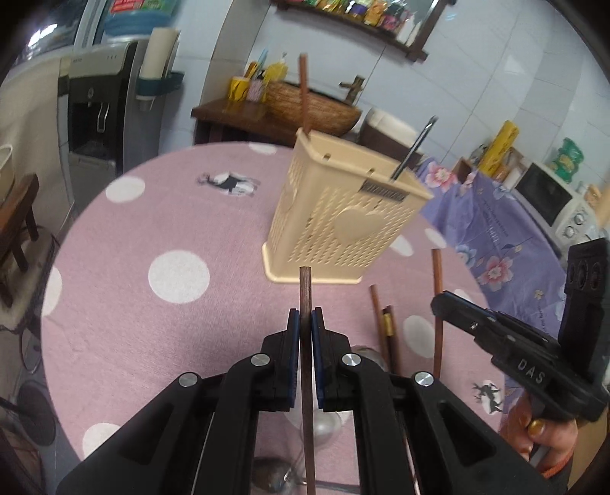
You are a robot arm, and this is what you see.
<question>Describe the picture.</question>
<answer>A gripper reaches over a round, polka-dotted pink table with a utensil holder, chopsticks and spoons in a kitchen-like room.</answer>
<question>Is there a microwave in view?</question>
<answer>Yes, on the right.</answer>
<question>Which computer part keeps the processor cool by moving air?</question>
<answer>The cooling fan.</answer>
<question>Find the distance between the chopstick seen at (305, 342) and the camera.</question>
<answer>113 mm.</answer>
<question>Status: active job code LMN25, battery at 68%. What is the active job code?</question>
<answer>The active job code is LMN25.</answer>
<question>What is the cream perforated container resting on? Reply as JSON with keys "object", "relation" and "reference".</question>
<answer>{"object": "cream perforated container", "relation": "on", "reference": "round table"}</answer>
